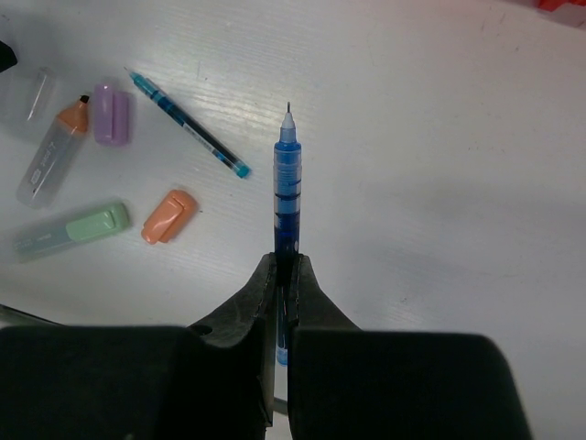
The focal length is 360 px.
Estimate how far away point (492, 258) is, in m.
0.272
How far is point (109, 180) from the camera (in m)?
0.290
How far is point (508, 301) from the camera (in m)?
0.277
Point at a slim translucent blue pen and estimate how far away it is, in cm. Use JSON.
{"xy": [143, 82], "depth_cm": 26.9}
